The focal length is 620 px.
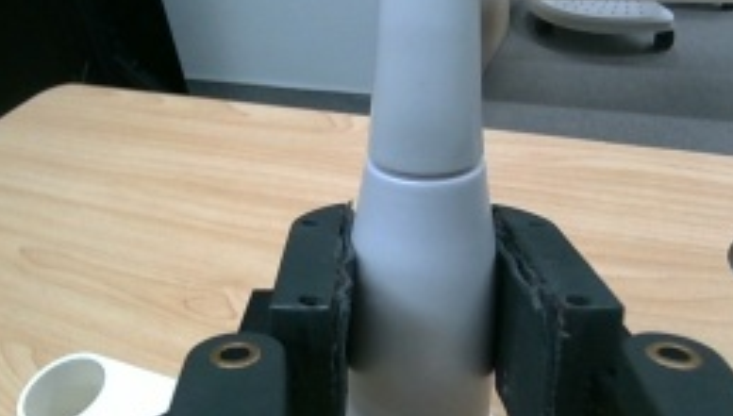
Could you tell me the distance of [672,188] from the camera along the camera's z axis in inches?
12.85

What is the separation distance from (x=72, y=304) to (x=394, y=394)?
27.2 centimetres

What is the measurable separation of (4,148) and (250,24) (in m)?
1.179

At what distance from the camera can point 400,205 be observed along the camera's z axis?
0.084 metres

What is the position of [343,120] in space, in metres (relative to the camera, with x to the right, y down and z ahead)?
(-0.016, -0.061, 0.428)

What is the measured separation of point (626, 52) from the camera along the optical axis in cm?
166.6

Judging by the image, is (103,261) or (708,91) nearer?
(103,261)

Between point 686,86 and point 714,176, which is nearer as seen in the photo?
point 714,176

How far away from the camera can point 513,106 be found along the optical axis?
151.9 cm

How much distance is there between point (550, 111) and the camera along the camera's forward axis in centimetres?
147.4

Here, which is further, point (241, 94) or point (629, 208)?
point (241, 94)

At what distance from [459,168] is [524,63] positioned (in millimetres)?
1708

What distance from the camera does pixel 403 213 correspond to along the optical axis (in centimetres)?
8.4

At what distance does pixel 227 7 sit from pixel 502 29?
2.556 ft

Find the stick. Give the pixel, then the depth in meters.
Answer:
(420,290), 0.086 meters

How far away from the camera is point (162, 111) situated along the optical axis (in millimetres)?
475

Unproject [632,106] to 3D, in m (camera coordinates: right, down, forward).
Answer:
(0.628, -0.240, 1.451)

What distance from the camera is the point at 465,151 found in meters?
0.084
